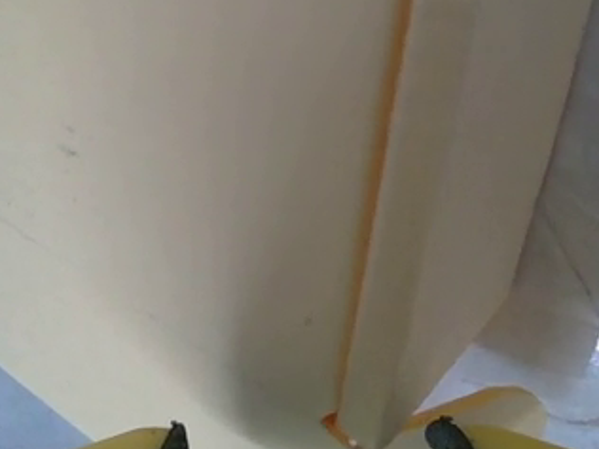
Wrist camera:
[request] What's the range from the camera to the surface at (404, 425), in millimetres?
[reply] Estimated at 92 mm.
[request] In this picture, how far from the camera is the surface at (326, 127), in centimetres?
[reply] It's roughly 7.4 cm from the lens.
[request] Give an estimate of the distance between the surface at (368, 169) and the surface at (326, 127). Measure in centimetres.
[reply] Straight line: 0.6 cm.
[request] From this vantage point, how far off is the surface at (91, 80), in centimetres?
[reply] Roughly 9.4 cm from the viewpoint.
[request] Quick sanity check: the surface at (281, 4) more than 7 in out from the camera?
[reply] no
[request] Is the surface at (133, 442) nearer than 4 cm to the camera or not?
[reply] no
